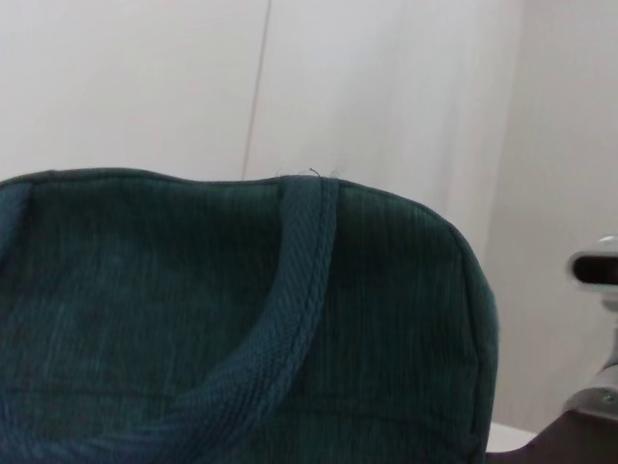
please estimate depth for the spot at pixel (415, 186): 1.1 m.
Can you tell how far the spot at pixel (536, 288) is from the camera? 1.5 m.
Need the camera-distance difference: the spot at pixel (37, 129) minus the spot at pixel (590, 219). -1.0 m.
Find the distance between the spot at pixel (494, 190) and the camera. 1.6 m.
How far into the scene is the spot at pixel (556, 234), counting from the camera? 1.5 m.
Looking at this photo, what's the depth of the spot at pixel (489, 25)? 1.4 m.
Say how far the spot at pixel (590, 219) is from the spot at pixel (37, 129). 1.4 m.
